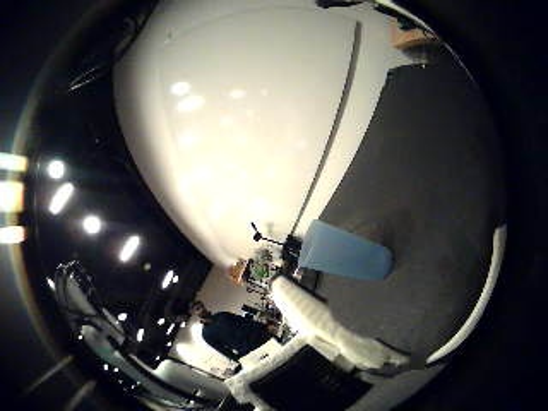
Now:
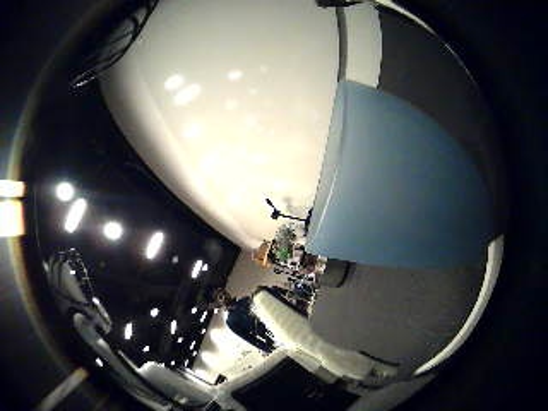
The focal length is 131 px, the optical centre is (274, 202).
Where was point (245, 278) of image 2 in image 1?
[215, 295]
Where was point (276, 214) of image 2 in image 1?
[258, 237]
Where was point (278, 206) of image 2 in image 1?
[260, 230]
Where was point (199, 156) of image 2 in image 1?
[195, 173]
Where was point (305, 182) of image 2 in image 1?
[287, 209]
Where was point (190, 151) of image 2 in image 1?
[187, 167]
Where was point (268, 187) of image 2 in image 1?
[251, 210]
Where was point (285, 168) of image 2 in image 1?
[272, 200]
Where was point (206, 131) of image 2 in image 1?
[208, 154]
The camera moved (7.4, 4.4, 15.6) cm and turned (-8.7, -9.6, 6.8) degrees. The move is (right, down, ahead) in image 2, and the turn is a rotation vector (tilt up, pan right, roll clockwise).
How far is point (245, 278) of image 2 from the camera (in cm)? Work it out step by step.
Match in image 1: (215, 295)
Lens distortion: too large to triangulate
Estimated depth ≈ 537.7 cm
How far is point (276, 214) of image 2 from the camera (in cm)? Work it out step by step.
Match in image 1: (258, 237)
Lens distortion: small
With the camera's turn undone = (258, 237) rotated by (8.7, 9.6, -6.8) degrees = (283, 217)
Shift in x = 283 - 276 = 7 px, too small to triangulate
Estimated depth ≈ 125.2 cm
